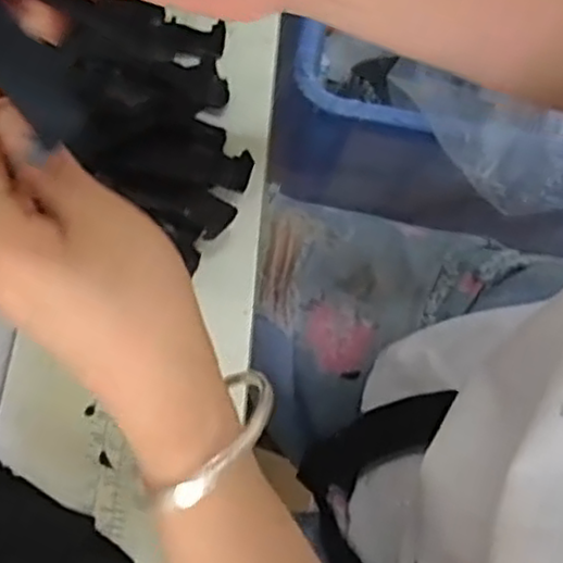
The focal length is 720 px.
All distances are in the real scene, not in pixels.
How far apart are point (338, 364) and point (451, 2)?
31.0 centimetres

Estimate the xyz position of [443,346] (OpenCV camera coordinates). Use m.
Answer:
(0.099, 0.037, 0.489)

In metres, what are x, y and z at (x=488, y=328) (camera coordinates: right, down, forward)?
(0.126, 0.025, 0.484)

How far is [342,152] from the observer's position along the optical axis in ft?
2.185

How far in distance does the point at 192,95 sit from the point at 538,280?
0.920ft

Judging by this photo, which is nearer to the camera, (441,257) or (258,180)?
(258,180)

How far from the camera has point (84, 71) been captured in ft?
1.078

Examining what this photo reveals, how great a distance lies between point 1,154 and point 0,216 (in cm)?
2.4

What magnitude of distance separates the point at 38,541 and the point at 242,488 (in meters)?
0.103

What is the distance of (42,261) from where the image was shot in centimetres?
23.7

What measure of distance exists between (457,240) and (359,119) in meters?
0.126

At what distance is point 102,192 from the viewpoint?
25.5 centimetres

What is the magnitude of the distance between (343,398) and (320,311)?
0.063 metres

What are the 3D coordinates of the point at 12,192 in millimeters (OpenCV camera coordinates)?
(-96, -31, 247)

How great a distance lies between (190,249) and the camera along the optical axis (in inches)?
14.40

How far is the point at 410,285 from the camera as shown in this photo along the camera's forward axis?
538 mm

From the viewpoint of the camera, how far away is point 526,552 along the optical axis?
26.5 centimetres

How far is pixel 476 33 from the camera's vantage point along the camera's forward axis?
0.302 metres

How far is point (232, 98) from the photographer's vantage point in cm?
39.6
